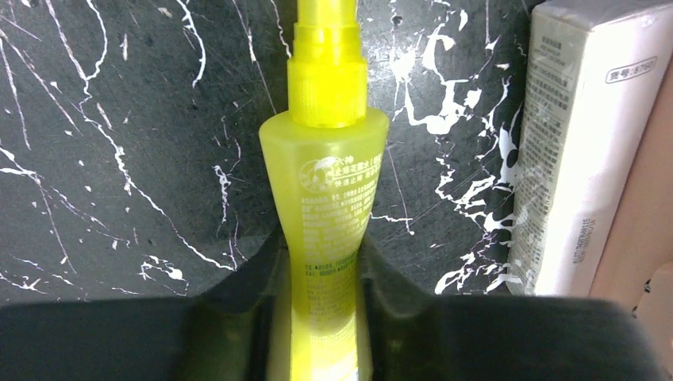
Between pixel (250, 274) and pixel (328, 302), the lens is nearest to pixel (250, 274).
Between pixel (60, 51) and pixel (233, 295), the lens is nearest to pixel (233, 295).
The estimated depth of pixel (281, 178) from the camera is 0.104 m.
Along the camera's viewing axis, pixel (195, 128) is 0.119 m out.
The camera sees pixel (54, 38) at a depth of 0.096 m.
